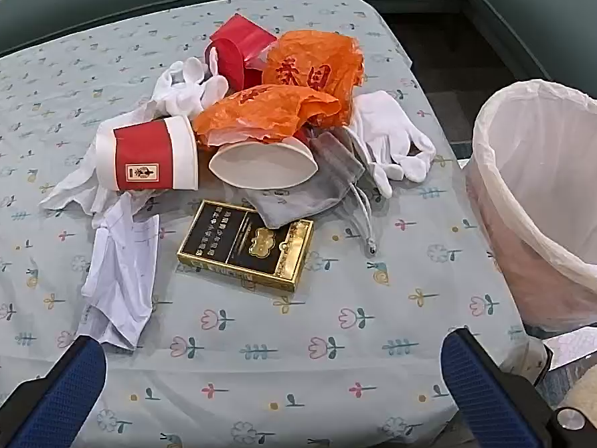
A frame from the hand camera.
Going to the grey pouch after the red-and-white paper cup, would the gripper head left or right? right
In an unmirrored copy of the camera image, which side of the red-and-white paper cup would the grey pouch appear on: left or right? right
To centre the white-lined bin near (580, 201) in the frame, would a left or right pan of the camera help? right
